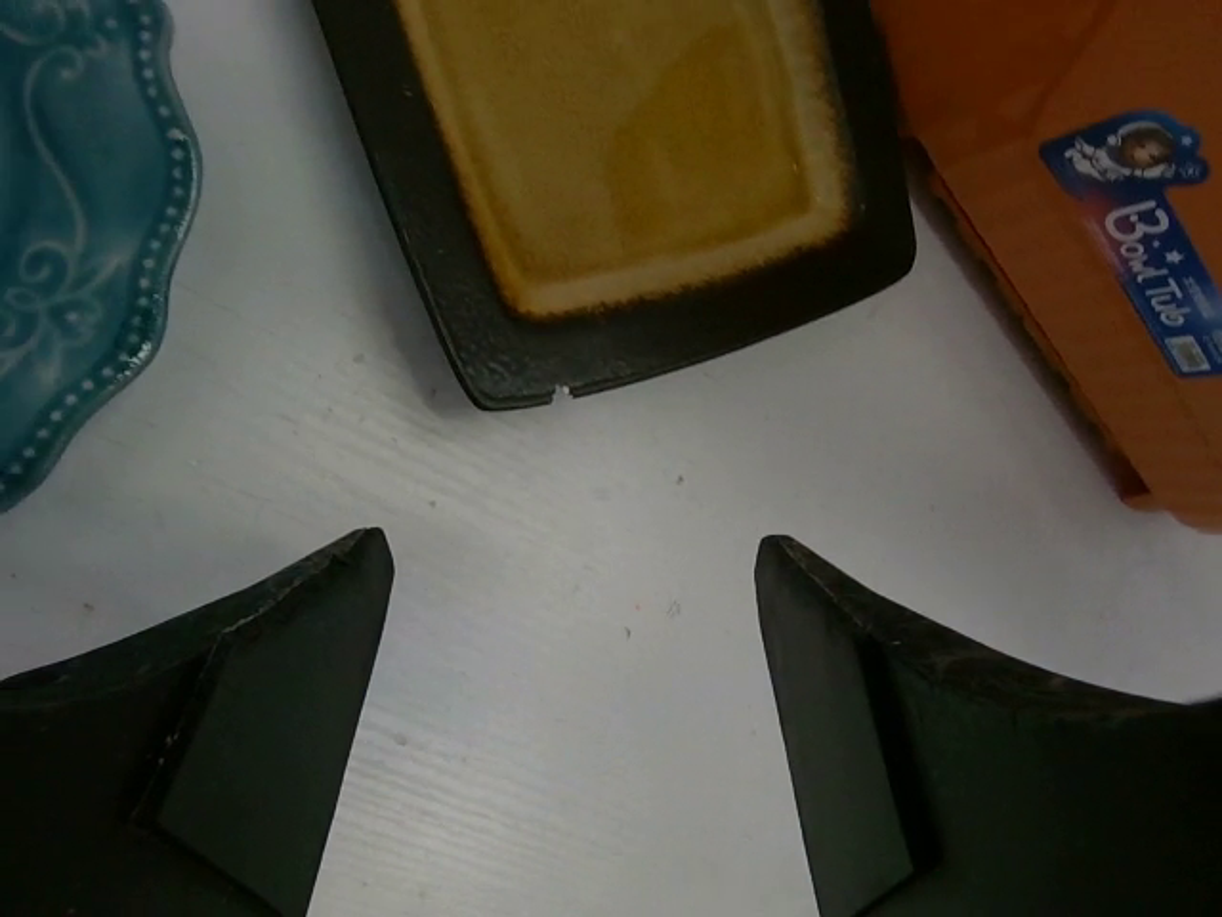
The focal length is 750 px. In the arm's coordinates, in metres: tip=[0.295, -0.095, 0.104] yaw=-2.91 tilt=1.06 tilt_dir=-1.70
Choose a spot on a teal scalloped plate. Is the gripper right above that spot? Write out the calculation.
Teal scalloped plate: pixel (77, 190)
Going straight down, the gripper lands at: (430, 540)
Error right in the picture ≈ -0.090 m
Error up in the picture ≈ 0.082 m
Picture right, in the arm's axes = (cos(yaw), sin(yaw)) = (cos(-2.91), sin(-2.91)) = (-0.973, -0.230)
Picture up, in the arm's axes = (-sin(yaw), cos(yaw)) = (0.230, -0.973)
Move = error right × picture right + error up × picture up = -0.090 × (-0.973, -0.230) + 0.082 × (0.230, -0.973) = (0.106, -0.059) m
Target = tip + move = (0.295, -0.095) + (0.106, -0.059) = (0.401, -0.154) m
Distance to move = √(0.106² + (-0.059)²) = 0.121 m
Lined up (within 0.02 m)? 0.121 ≥ 0.02, so no
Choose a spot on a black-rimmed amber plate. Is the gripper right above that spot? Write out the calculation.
Black-rimmed amber plate: pixel (631, 153)
Going straight down, the gripper lands at: (430, 540)
Error right in the picture ≈ 0.061 m
Error up in the picture ≈ 0.126 m
Picture right, in the arm's axes = (cos(yaw), sin(yaw)) = (cos(-2.91), sin(-2.91)) = (-0.973, -0.230)
Picture up, in the arm's axes = (-sin(yaw), cos(yaw)) = (0.230, -0.973)
Move = error right × picture right + error up × picture up = 0.061 × (-0.973, -0.230) + 0.126 × (0.230, -0.973) = (-0.030, -0.137) m
Target = tip + move = (0.295, -0.095) + (-0.030, -0.137) = (0.265, -0.232) m
Distance to move = √((-0.030)² + (-0.137)²) = 0.140 m
Lined up (within 0.02 m)? 0.140 ≥ 0.02, so no
